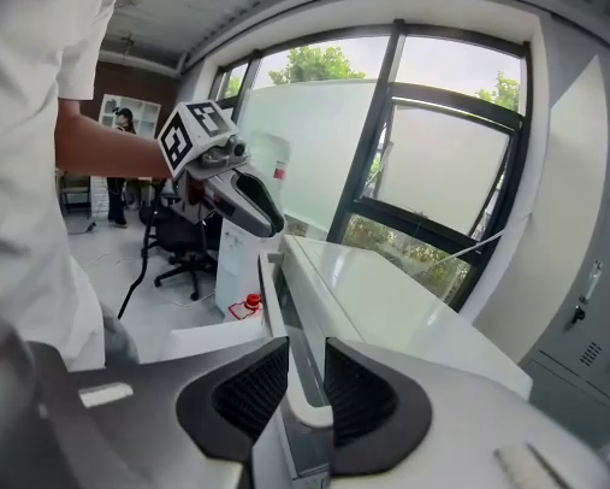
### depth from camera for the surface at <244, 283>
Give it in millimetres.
roughly 1076 millimetres

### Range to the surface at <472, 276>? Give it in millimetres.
roughly 789 millimetres

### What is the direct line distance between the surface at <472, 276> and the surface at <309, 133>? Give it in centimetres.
roughly 150.3 centimetres

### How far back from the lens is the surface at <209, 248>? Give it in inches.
roughly 53.4 inches

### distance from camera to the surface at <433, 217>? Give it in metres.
roughly 1.054 metres

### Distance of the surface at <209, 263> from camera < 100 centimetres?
no

